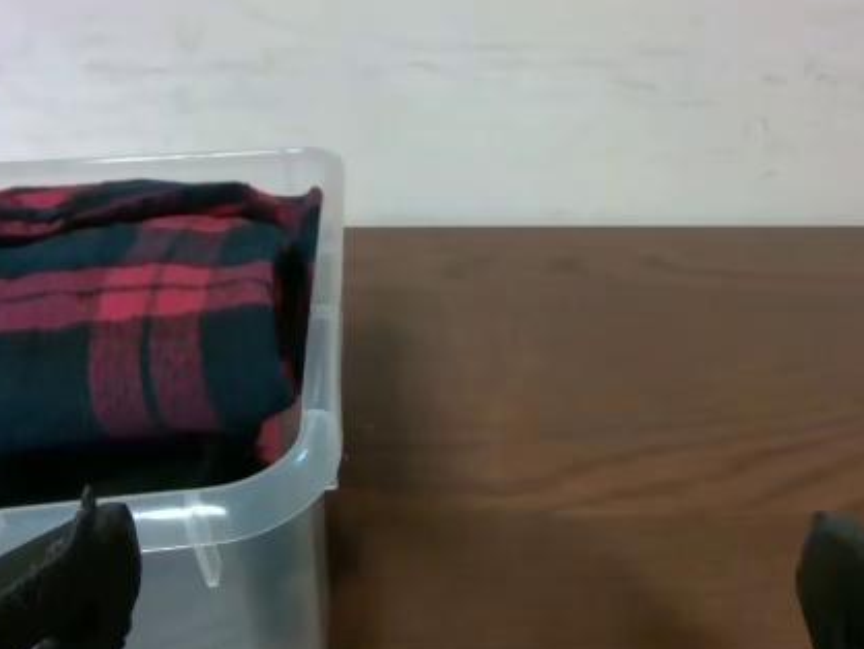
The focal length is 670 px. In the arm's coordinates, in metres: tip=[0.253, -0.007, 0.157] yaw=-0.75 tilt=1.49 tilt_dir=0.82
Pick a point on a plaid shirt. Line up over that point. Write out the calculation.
Plaid shirt: pixel (44, 319)
Where the gripper would land: below the picture
Offset right in the picture ≈ -0.114 m
Offset up in the picture ≈ 0.090 m
Picture right, in the arm's axes = (cos(yaw), sin(yaw)) = (cos(-0.75), sin(-0.75)) = (0.732, -0.682)
Picture up, in the arm's axes = (-sin(yaw), cos(yaw)) = (0.682, 0.732)
Move = offset right × picture right + offset up × picture up = -0.114 × (0.732, -0.682) + 0.090 × (0.682, 0.732) = (-0.022, 0.144) m
Target = tip + move = (0.253, -0.007) + (-0.022, 0.144) = (0.231, 0.137) m
Distance to move = √((-0.022)² + 0.144²) = 0.146 m
Already lined up (within 0.02 m)? 0.146 ≥ 0.02, so no
